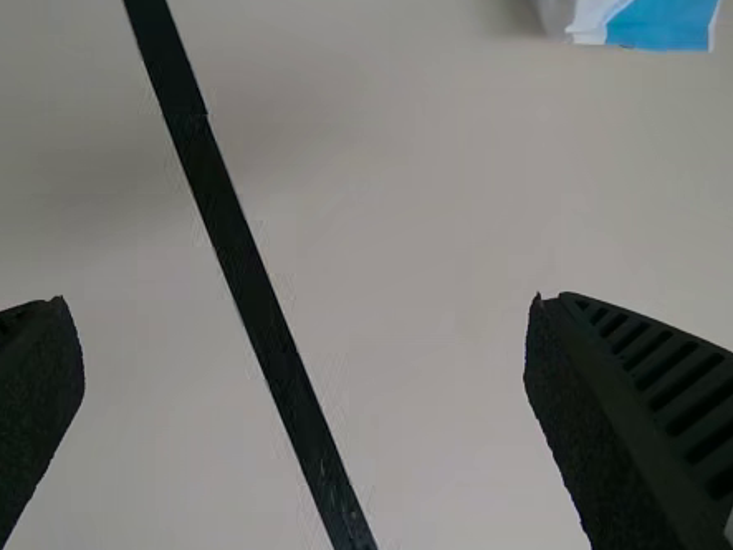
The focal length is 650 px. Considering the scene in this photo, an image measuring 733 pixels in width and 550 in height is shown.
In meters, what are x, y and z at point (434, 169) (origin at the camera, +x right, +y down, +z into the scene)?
(0.033, -0.051, 0.315)

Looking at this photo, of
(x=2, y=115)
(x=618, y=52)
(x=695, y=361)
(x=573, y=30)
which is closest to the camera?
(x=695, y=361)

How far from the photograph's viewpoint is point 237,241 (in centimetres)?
29.8

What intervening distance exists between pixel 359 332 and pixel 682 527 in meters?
0.24

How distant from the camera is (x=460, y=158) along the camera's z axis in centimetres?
31.7

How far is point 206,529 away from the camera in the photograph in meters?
0.28

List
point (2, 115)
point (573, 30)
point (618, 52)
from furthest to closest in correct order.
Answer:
point (618, 52) → point (573, 30) → point (2, 115)

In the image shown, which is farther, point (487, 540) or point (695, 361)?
point (487, 540)

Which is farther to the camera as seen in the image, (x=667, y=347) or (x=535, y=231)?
(x=535, y=231)

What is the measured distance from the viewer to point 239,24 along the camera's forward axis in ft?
1.02

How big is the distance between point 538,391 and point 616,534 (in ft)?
0.11

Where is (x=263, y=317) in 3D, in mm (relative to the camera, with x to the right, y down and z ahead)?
(-47, 19, 295)

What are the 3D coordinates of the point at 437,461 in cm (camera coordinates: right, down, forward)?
(3.2, 8.5, 29.9)

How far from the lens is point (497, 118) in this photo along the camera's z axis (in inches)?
12.70

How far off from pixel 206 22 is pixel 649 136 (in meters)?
0.23

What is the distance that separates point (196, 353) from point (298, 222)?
7.6 centimetres

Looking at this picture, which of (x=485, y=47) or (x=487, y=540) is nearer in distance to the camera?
(x=487, y=540)

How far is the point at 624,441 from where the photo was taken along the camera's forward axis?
7.8cm

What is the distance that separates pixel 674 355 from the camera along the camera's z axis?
92 millimetres

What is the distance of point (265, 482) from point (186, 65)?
196 mm

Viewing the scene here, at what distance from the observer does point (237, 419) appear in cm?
28.9

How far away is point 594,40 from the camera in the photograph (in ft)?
1.06

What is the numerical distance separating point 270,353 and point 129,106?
0.431ft
